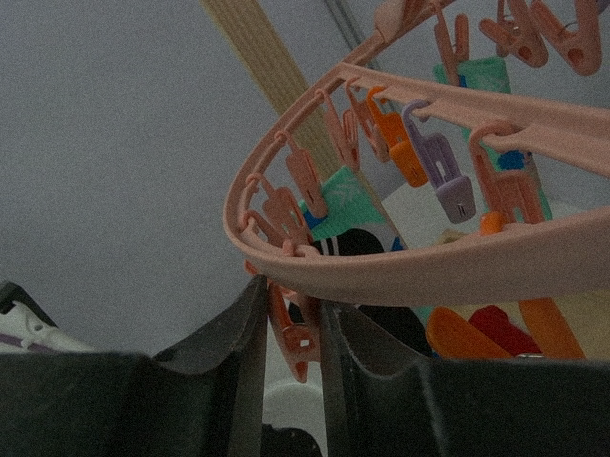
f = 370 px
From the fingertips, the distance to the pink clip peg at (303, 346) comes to 1.0 inches.
